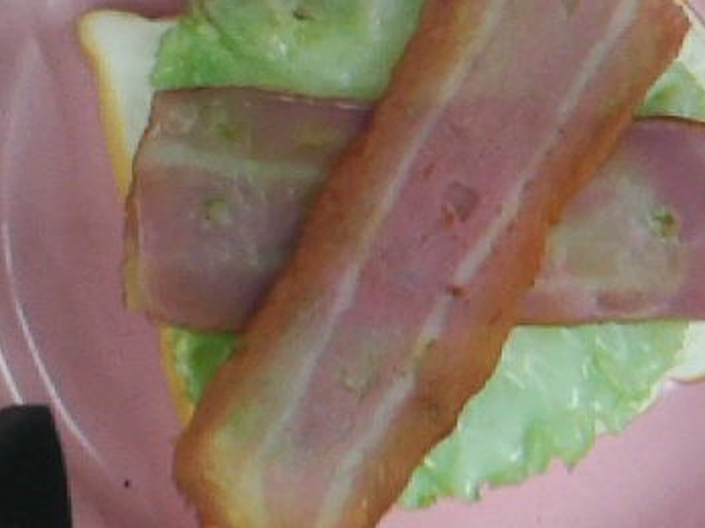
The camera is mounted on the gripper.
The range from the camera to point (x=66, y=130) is 196 mm.
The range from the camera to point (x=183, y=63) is 180 mm.
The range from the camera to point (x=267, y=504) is 179 mm.
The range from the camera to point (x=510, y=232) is 187 mm.
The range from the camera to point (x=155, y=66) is 181 mm.
